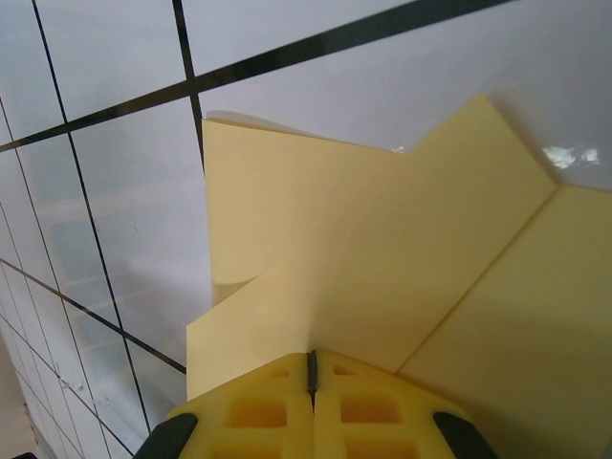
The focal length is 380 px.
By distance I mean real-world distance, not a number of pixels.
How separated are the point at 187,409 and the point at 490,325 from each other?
54 mm

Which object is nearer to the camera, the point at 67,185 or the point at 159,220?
the point at 159,220

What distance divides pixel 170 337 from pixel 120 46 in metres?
0.105

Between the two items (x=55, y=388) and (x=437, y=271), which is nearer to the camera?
(x=437, y=271)

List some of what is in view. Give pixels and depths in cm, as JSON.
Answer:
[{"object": "paper", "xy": [363, 249], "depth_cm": 7.6}]

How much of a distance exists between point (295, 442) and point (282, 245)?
45 mm

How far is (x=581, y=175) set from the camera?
0.161 feet

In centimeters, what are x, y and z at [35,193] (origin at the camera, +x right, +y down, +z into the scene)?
(-16.3, -2.4, 22.5)

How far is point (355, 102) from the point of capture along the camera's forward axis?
0.068 m

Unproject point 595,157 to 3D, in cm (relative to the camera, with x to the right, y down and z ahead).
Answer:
(3.7, -1.0, 4.7)

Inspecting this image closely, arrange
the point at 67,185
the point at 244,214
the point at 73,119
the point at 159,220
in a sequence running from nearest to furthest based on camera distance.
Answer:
1. the point at 244,214
2. the point at 159,220
3. the point at 73,119
4. the point at 67,185

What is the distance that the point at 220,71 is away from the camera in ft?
0.292

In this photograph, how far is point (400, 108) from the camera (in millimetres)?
63

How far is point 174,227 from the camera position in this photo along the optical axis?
0.124m

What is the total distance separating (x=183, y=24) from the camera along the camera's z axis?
9.3 cm

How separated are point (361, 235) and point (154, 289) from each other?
0.340ft

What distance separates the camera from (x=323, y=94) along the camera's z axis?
72 mm

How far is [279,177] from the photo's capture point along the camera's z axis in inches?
3.37
